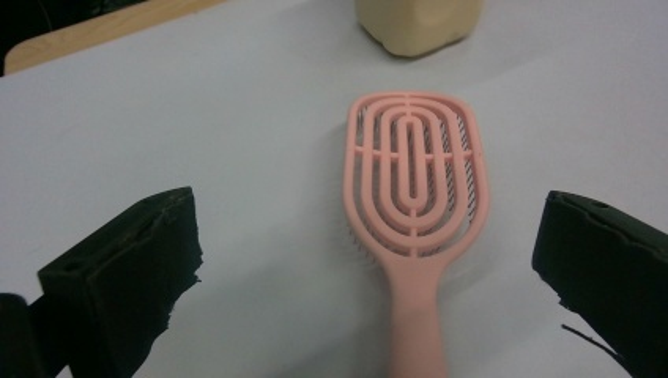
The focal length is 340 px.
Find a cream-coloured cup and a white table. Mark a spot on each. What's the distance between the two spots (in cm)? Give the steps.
Cream-coloured cup: at (418, 24), depth ≈ 24.2 cm
White table: at (158, 142), depth ≈ 25.2 cm
Difference in the image plane ≈ 20.7 cm
Depth difference = 25.2 - 24.2 = 1.0 cm
Total distance = √(difference in the image plane² + depth difference²) = √(20.7² + 1.0²) = 20.7 cm
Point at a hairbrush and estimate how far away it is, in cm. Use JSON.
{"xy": [413, 196], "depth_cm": 17.7}
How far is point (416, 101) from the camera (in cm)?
21.1
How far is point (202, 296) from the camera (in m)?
0.188
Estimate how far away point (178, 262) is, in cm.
7.9
